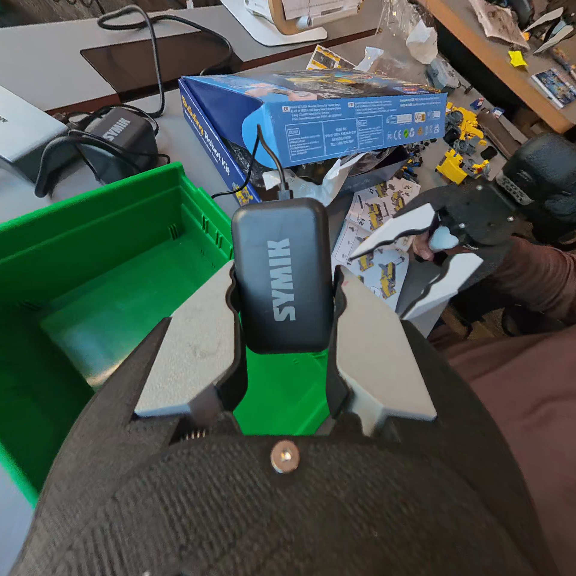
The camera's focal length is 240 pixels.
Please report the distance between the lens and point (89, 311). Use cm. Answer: 25.9 cm
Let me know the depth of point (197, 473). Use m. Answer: 0.047 m
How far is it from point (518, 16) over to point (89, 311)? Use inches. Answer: 57.0 in
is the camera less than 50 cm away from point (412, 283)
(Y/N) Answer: Y
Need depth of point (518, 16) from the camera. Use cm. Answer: 80.0 cm
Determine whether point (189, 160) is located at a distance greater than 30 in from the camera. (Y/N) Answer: N
